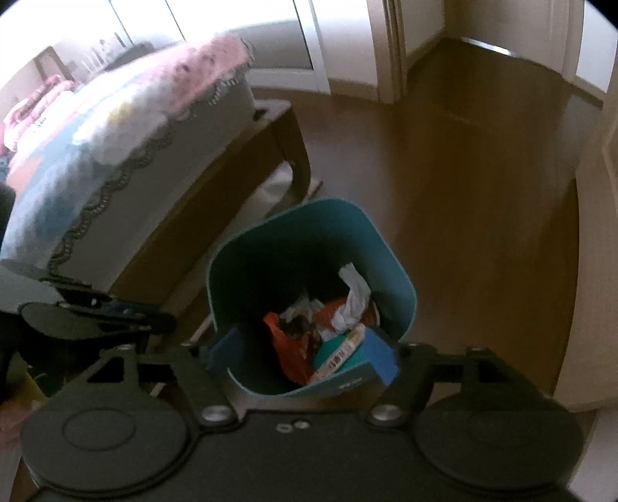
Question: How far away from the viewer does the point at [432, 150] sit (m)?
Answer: 0.768 metres

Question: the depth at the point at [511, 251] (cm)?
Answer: 56.8 centimetres

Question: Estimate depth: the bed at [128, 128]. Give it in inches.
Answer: 12.2 inches

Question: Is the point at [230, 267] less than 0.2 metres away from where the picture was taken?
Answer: nope

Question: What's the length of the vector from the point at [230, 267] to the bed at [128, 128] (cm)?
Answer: 25.7 centimetres

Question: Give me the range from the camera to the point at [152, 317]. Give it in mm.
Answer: 196 millimetres

